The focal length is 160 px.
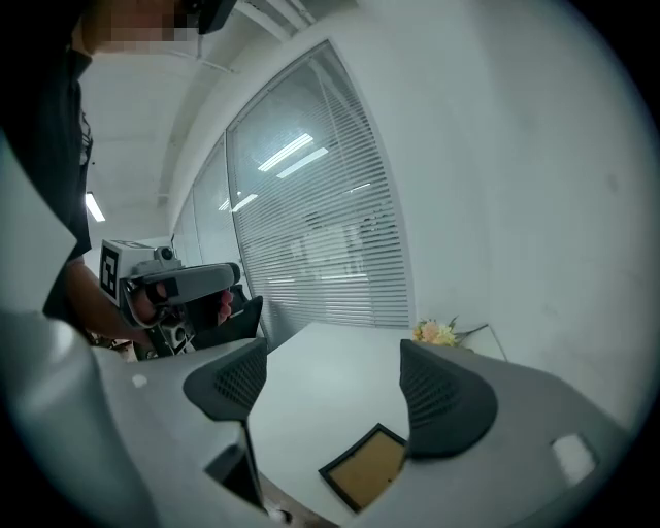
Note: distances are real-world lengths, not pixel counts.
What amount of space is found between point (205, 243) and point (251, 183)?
1125mm

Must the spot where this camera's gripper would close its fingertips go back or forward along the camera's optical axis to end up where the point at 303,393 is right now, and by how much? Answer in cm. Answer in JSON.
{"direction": "forward", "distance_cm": 25.3}

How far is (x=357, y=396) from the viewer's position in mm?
323

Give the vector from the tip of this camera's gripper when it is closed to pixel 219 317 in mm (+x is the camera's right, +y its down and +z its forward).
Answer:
(-128, 14, 54)

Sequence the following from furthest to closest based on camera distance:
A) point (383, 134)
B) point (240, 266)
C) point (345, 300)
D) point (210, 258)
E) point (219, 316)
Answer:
point (210, 258) → point (240, 266) → point (345, 300) → point (383, 134) → point (219, 316)

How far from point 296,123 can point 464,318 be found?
1215mm

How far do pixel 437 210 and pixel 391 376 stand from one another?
0.56 metres

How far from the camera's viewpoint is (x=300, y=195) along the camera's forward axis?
2.436 ft

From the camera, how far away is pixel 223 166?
3.540 feet

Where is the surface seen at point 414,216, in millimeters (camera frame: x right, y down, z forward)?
(309, -171, 518)

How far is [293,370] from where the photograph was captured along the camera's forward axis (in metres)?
0.46

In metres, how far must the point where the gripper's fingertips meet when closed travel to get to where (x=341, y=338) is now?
0.57

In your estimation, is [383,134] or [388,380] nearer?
[388,380]

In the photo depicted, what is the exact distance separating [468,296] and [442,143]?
0.57 metres

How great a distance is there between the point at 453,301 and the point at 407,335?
0.22m

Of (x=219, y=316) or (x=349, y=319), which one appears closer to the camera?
(x=219, y=316)

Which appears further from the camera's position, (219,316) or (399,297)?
(399,297)

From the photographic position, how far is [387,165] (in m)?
0.52

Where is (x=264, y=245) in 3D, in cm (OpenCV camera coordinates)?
(-41.6, -10.6, 94.9)

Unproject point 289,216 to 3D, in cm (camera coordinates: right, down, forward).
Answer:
(-21.7, -25.0, 80.2)

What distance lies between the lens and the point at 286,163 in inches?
29.53

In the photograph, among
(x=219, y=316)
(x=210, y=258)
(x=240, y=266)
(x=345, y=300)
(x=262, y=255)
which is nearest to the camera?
(x=219, y=316)

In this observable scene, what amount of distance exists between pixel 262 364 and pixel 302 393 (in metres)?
0.42

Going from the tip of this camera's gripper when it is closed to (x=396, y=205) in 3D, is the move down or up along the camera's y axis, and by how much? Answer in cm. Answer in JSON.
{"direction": "up", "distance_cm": 26.7}

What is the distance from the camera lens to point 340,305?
740mm

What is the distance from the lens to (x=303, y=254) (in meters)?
0.80

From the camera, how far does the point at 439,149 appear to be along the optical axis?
413 millimetres
